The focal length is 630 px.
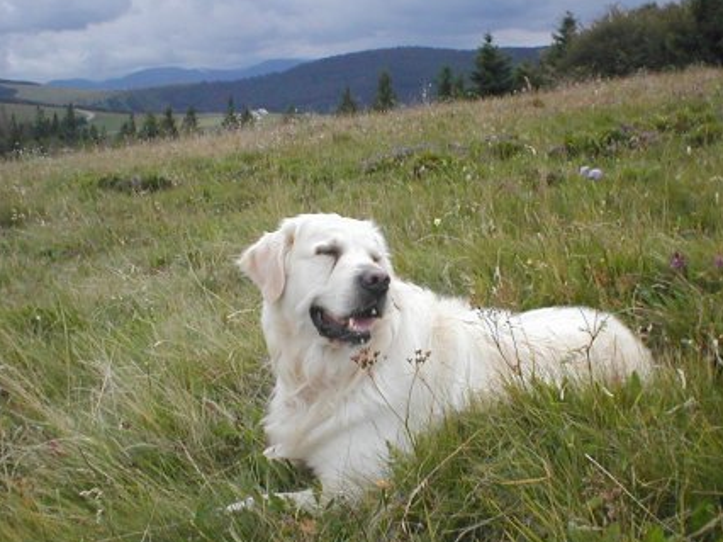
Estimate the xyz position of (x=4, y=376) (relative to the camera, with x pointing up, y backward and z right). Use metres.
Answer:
(-0.65, -3.95, -2.20)

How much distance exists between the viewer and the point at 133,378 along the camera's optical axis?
12.7ft

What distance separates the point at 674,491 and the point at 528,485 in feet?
1.60

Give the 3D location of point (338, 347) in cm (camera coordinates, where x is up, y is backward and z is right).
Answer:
(-41, -344, -12)

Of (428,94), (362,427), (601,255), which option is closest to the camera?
(362,427)

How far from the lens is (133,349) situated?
171 inches

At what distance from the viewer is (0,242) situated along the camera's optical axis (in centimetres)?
828

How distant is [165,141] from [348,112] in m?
4.42

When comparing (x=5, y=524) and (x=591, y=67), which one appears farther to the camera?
(x=591, y=67)

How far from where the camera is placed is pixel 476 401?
2.89m

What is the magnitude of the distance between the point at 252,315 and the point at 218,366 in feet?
2.40

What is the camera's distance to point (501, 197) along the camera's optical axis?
19.8 feet

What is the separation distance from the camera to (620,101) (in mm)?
9694

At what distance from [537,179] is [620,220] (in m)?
1.79

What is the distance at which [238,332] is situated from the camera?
4.48 meters

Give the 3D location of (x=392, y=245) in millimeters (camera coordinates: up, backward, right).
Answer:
(227, -5652, 281)

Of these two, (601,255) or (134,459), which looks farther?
(601,255)

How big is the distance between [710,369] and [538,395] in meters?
0.66

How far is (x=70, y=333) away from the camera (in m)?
4.93

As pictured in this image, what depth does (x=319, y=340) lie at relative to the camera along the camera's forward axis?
3.47m

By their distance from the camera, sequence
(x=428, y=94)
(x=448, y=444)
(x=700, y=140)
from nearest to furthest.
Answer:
(x=448, y=444)
(x=700, y=140)
(x=428, y=94)

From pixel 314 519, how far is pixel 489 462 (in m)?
0.76

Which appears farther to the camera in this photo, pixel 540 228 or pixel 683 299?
pixel 540 228
